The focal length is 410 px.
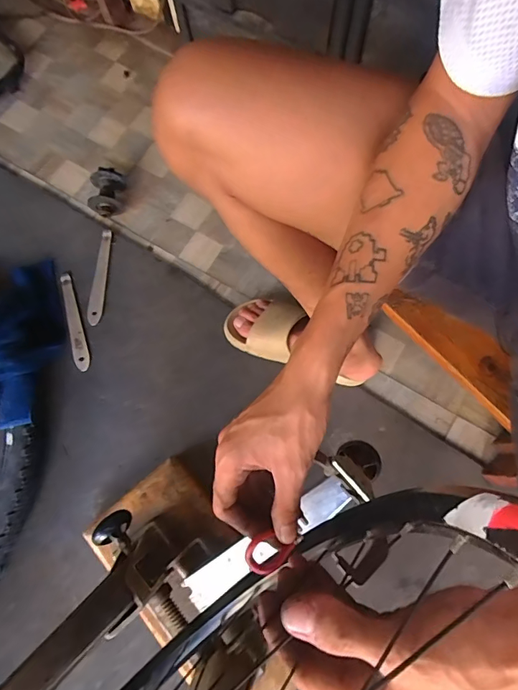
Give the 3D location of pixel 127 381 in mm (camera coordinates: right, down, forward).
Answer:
(-241, 66, 743)

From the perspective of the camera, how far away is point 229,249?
82.0 centimetres

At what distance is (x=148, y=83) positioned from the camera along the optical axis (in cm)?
91.3

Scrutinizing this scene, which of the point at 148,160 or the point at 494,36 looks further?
the point at 148,160

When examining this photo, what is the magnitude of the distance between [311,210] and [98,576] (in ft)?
2.211

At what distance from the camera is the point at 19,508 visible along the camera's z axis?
0.649 metres

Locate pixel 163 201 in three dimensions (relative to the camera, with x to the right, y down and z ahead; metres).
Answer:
(-0.199, -0.299, 0.847)

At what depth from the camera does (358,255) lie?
326 millimetres

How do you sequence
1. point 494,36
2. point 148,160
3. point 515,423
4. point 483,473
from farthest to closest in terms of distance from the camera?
point 148,160
point 483,473
point 515,423
point 494,36

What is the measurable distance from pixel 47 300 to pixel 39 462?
296mm

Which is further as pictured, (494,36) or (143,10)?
(143,10)

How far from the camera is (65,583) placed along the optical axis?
668 millimetres

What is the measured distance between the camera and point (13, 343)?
0.712 metres

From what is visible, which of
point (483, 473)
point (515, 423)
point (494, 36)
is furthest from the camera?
point (483, 473)

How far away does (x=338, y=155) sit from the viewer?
1.190 feet

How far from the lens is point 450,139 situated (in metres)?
0.314

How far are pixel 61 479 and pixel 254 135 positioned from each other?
2.142ft

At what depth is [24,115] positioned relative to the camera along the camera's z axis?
0.894 meters

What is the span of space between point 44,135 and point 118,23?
1.008 ft

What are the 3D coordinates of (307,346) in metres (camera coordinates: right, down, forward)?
(0.039, 0.001, 0.322)

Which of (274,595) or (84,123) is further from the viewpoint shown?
(84,123)

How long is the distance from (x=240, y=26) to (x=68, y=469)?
34.47 inches

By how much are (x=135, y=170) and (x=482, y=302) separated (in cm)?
73.0
